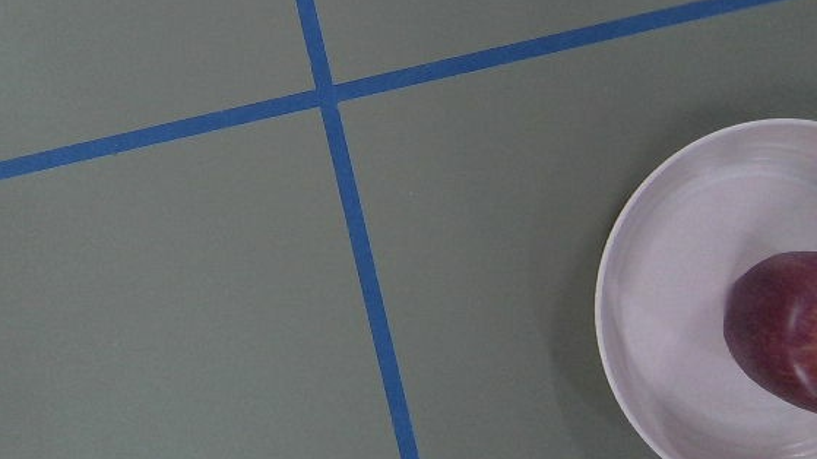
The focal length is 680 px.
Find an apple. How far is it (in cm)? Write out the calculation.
Position in the image: (769, 323)
Opposite edges: (770, 258), (770, 391)
Size in the image = 391 - 258 = 133 px
True size: about 6.4 cm
Depth = focal length * true size / size in the image = 680 * 6.4 / 133 = 32.7 cm
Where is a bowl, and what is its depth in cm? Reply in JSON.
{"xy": [731, 200], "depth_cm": 37.1}
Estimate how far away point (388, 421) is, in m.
0.378
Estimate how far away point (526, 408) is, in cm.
37.8
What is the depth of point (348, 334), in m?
0.379
